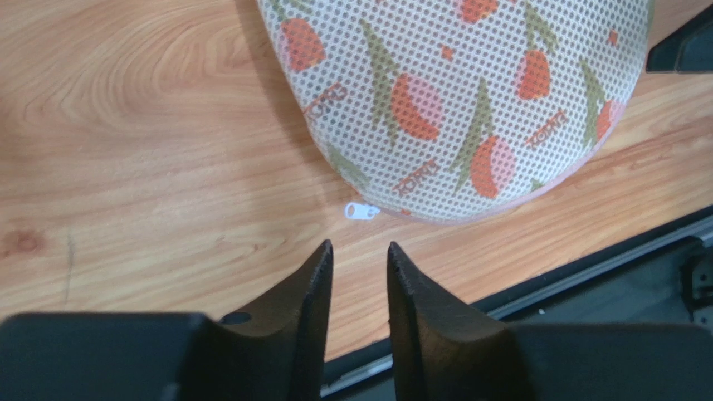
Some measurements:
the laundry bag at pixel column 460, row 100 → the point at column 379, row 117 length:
3.7 centimeters
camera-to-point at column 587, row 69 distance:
16.7 centimeters
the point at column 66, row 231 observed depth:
16.5 centimeters
